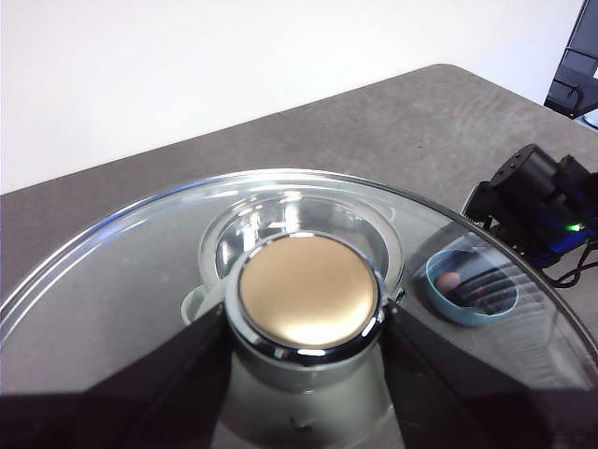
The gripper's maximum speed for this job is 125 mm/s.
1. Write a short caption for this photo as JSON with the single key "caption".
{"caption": "A clear lid with a round knob held above a grey table, with a blue bowl nearby"}
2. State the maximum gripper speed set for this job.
The maximum gripper speed is set to 125 mm/s.
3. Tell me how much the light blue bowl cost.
I can't tell what the bowl cost from the photo.
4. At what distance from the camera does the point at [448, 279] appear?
53.2 cm.
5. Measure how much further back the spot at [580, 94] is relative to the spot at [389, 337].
162.2 cm.
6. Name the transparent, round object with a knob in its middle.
A glass pot lid
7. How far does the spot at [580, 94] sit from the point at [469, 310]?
164.2 cm.
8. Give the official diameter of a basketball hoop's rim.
18 inches (about 46 cm)
